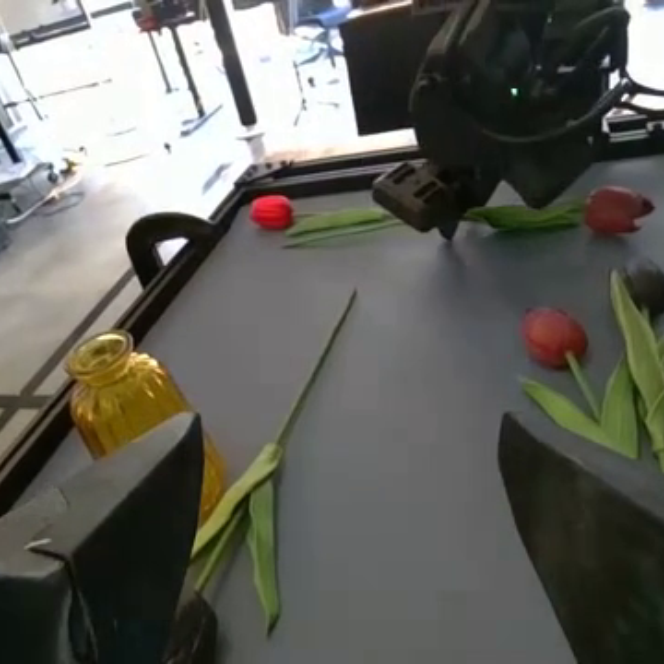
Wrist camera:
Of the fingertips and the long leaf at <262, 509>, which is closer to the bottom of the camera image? the long leaf at <262, 509>
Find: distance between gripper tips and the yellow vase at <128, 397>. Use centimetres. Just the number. 20.8
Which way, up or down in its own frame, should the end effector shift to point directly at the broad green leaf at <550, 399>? down
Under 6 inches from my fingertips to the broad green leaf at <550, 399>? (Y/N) N
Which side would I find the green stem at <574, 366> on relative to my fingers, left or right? right
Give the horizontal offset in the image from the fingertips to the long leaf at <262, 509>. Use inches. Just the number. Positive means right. -1.1
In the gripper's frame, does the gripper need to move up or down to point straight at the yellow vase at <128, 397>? down
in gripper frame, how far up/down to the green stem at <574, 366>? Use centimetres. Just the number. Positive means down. 8.0
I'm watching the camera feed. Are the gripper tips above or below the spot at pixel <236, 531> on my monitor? above
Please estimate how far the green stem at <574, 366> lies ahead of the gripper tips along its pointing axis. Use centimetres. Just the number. 22.8
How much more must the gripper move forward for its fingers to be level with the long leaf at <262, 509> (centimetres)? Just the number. 17.4
